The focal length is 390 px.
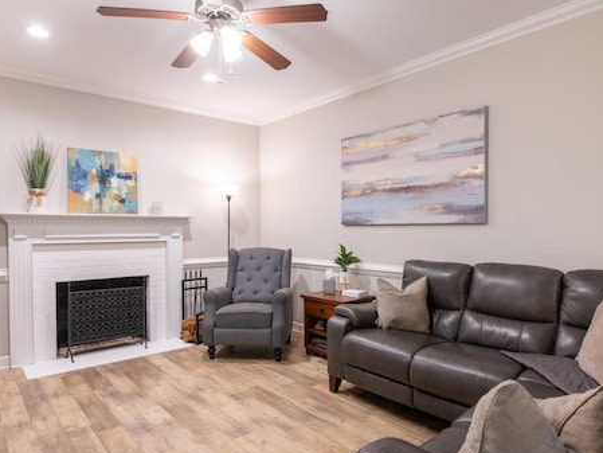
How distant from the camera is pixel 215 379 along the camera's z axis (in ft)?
10.6

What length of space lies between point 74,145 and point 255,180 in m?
2.17

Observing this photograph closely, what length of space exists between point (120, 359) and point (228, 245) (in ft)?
6.09

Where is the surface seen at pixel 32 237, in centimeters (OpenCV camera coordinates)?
(-249, 10, 359)

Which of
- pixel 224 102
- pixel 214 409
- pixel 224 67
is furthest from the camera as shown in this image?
pixel 224 102

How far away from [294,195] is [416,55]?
2073mm

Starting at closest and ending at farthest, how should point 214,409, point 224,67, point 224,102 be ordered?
point 214,409, point 224,67, point 224,102

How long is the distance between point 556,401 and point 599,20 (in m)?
2.65

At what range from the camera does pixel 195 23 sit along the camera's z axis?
2.81 meters

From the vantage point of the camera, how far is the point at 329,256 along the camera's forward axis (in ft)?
14.4

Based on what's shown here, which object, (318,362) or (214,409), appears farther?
(318,362)

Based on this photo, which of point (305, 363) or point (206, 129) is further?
point (206, 129)

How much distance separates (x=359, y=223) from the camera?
13.1 ft

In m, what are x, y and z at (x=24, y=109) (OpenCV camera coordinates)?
(-2.58, -1.08, 3.64)

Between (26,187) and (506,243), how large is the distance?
423 centimetres

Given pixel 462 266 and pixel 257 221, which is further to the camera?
pixel 257 221

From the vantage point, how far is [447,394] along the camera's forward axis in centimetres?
224

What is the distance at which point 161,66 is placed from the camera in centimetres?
354

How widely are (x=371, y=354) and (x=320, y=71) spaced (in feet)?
8.38

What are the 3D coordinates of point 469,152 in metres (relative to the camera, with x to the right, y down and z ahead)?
(1.34, -0.59, 3.17)

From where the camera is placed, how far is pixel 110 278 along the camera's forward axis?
4017 mm

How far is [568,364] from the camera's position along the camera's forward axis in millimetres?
2115

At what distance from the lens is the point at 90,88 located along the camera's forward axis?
3.97 m
